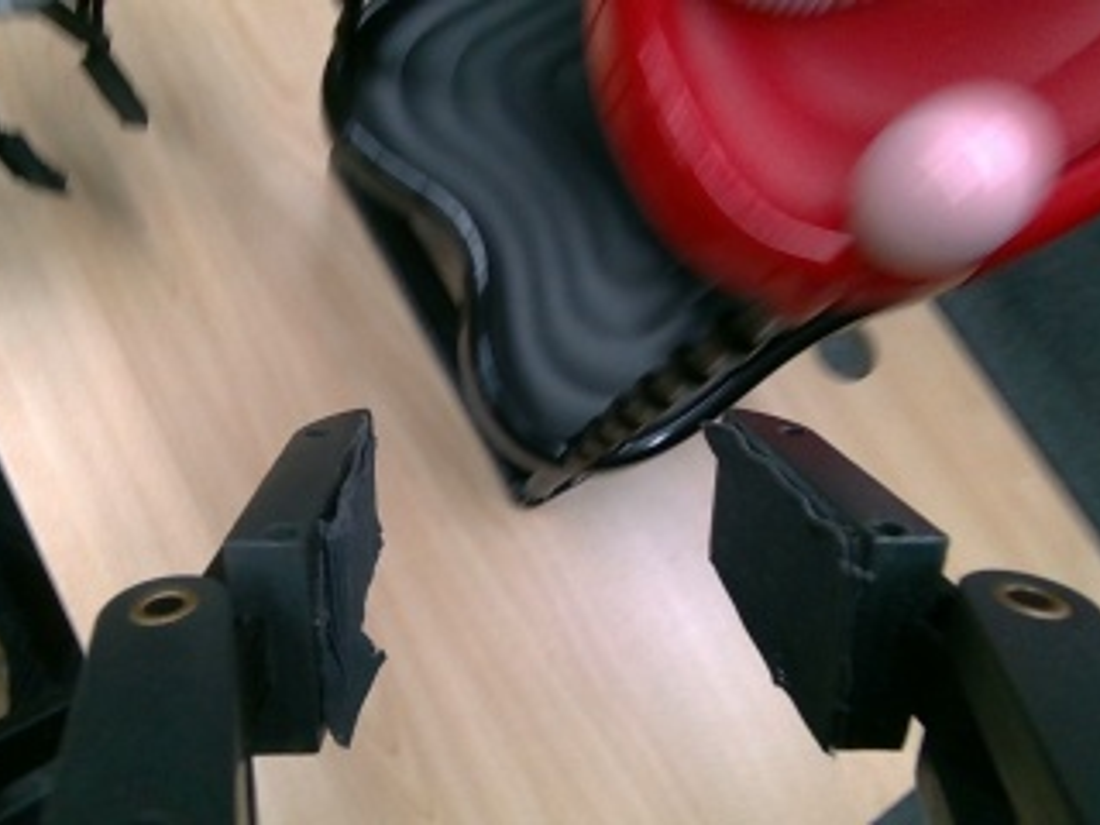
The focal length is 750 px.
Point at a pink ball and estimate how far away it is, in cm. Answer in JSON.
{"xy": [957, 170], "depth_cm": 13.3}
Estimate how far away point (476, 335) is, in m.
0.373
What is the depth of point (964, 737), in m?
0.064
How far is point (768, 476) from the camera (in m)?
0.084
